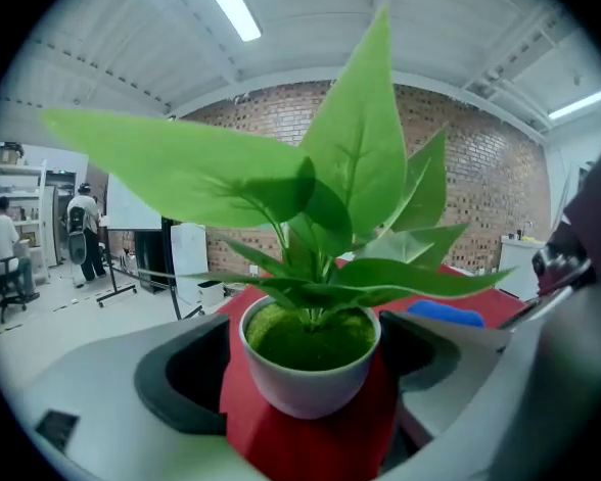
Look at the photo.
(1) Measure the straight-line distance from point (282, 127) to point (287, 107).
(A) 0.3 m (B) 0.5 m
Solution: (A) 0.3 m
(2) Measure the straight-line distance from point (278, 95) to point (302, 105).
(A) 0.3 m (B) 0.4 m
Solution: (B) 0.4 m
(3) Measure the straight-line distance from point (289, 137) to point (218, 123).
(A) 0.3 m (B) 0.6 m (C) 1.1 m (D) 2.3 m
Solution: (C) 1.1 m
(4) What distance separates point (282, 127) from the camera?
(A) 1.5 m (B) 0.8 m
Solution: (A) 1.5 m
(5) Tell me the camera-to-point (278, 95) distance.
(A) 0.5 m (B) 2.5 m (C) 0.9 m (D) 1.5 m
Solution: (D) 1.5 m
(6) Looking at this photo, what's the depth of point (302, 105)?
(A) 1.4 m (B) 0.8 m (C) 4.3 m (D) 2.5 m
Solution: (A) 1.4 m
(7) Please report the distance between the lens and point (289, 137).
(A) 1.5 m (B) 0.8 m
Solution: (A) 1.5 m
